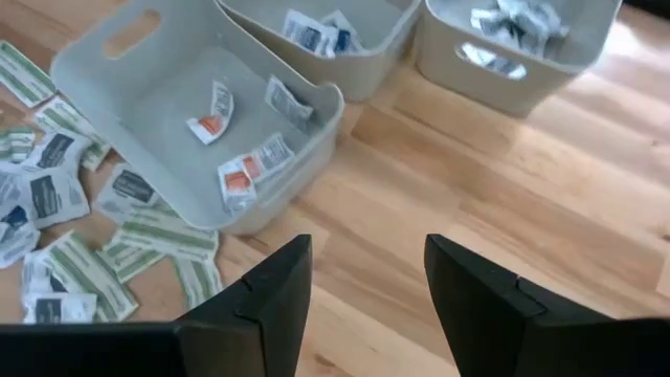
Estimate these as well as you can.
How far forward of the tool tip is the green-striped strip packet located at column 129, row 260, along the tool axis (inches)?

5.8 inches

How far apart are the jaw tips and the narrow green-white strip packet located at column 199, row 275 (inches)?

8.6 inches

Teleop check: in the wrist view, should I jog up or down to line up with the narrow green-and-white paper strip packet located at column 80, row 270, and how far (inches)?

4.2 inches down

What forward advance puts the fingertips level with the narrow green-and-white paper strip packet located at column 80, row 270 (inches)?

5.5 inches

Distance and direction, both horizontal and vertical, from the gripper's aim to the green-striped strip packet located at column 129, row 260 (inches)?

7.5 inches left, then 3.9 inches down

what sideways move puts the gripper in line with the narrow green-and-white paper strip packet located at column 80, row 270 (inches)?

9.0 inches left

